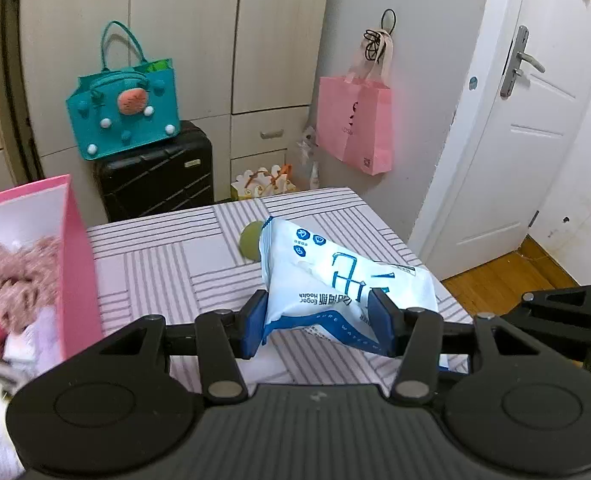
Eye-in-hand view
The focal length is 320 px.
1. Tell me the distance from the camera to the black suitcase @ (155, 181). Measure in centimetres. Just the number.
83.4
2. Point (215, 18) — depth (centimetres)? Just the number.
80.8
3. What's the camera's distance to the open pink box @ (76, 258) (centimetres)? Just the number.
23.8
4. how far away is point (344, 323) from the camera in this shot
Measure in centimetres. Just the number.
14.9
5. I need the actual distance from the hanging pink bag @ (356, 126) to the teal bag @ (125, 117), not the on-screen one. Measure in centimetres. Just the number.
67.2
